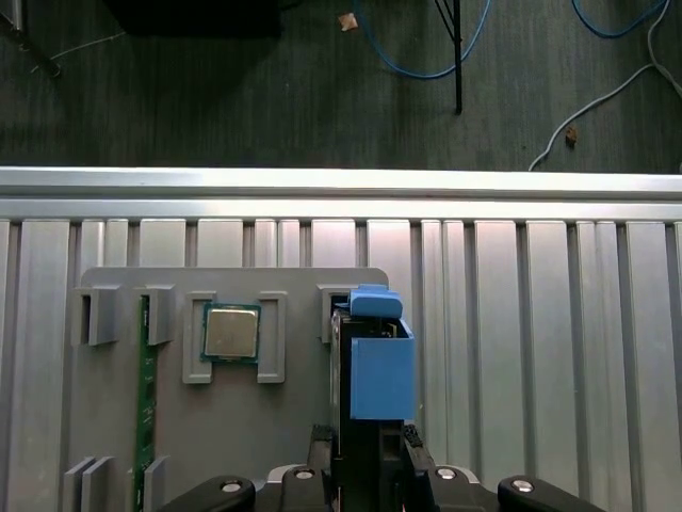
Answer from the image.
Q: Less than 20 in between the lens and the green memory stick at pixel (143, 428)? Return JSON.
A: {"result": true}
Q: Answer this for the image: the disk at pixel (382, 368) closer to the camera than the spot at pixel (505, 421)? Return JSON.
A: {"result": true}
Q: Going by depth from the camera, is the spot at pixel (246, 46) the nearer one relative to the processor chip at pixel (230, 331)? Return JSON.
A: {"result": false}
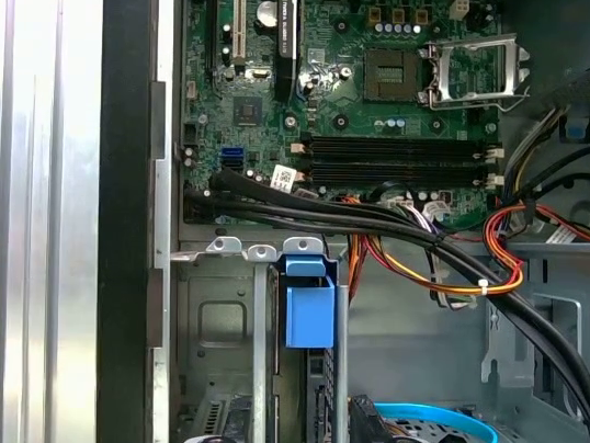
Q: Less than 20 in between the lens and the disk at pixel (309, 304)? Return JSON.
A: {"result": true}
Q: Answer this for the image: the cage at pixel (215, 320) closer to the camera than the spot at pixel (342, 225)? Return JSON.
A: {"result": false}
Q: Going by depth from the camera, is the spot at pixel (238, 426) the nearer one relative to the spot at pixel (224, 202)? Return JSON.
A: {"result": true}
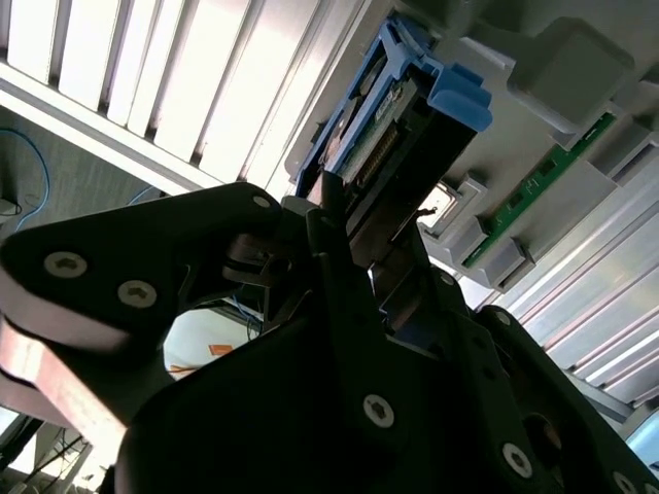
Q: Less than 12 in between the lens and the spot at pixel (359, 220)? Return JSON.
A: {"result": true}
Q: Answer this for the image: the spot at pixel (477, 369) closer to the camera than the spot at pixel (39, 153)? Return JSON.
A: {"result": true}
Q: Going by depth from the camera, is the spot at pixel (216, 147) the nearer one relative to the spot at pixel (68, 308)? Return JSON.
A: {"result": false}
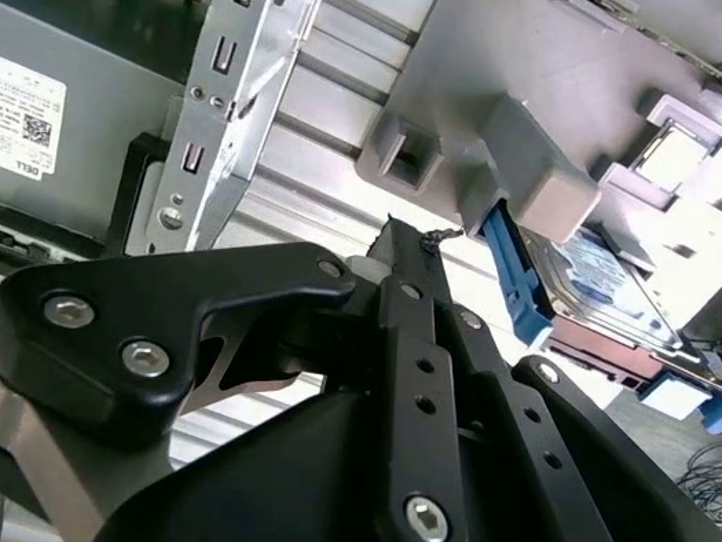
Q: Less than 7 in between the lens and the spot at pixel (667, 388)? Return JSON.
A: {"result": false}
Q: Answer this for the image: the disk at pixel (598, 285) closer to the camera than the spot at pixel (362, 96)? Return JSON.
A: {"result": true}
Q: Going by depth from the camera, is the spot at pixel (465, 125) the nearer one relative to the spot at pixel (649, 284)? Return JSON.
A: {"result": true}
